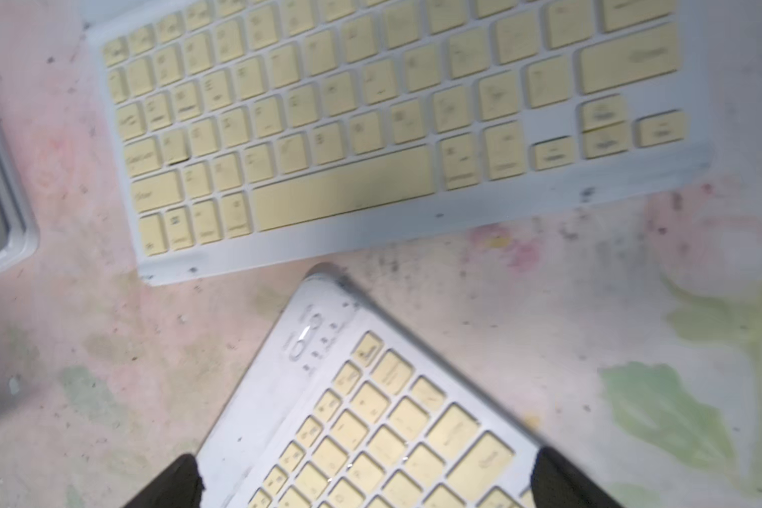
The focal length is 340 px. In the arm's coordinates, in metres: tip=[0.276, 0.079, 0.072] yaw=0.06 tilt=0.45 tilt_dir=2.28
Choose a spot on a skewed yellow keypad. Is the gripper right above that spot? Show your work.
Skewed yellow keypad: pixel (382, 429)
Spot straight below the gripper: (398, 374)
Offset right in the image: about -0.008 m
Offset up in the image: about -0.027 m
Image right, in the arm's axes = (cos(yaw), sin(yaw)) = (cos(0.06), sin(0.06)) = (0.998, 0.060)
Image up, in the arm's axes = (-sin(yaw), cos(yaw)) = (-0.060, 0.998)
Move = offset right * image right + offset up * image up = -0.008 * (0.998, 0.060) + (-0.027) * (-0.060, 0.998) = (-0.006, -0.027) m
Target = tip + move = (0.276, 0.079) + (-0.006, -0.027) = (0.270, 0.052) m
Length of the move = sqrt((-0.006)^2 + (-0.027)^2) = 0.028 m
Lined up (within 0.02 m)? 0.028 >= 0.02, so no
